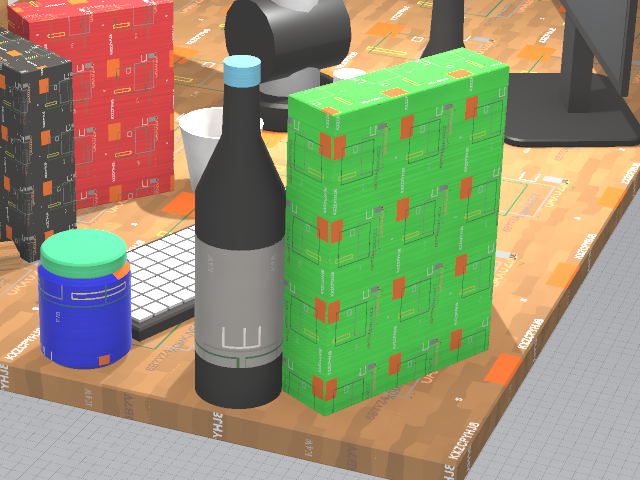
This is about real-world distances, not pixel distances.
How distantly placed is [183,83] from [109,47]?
0.403 metres

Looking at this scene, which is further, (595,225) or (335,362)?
(595,225)

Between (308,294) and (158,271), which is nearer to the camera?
(308,294)

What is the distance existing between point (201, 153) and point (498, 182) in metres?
0.436

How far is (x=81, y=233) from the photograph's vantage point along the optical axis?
169.4 cm

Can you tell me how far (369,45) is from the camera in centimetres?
248.1

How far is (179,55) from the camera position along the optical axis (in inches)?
95.52

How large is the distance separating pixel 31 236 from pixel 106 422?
137.8 cm

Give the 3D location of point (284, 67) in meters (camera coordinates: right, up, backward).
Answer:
(-0.040, 0.196, -2.169)

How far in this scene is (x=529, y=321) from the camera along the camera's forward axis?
1791 millimetres

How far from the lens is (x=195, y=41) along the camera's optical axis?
97.48 inches

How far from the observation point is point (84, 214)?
77.98 inches

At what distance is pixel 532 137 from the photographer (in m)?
2.182

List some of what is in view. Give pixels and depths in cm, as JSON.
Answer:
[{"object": "jar", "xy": [84, 299], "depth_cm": 164.8}, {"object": "bottle", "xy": [239, 254], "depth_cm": 156.7}]

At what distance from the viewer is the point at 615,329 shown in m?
3.560

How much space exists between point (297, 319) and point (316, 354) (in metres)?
0.034

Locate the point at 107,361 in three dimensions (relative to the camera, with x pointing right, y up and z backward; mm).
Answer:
(-187, -107, -1682)
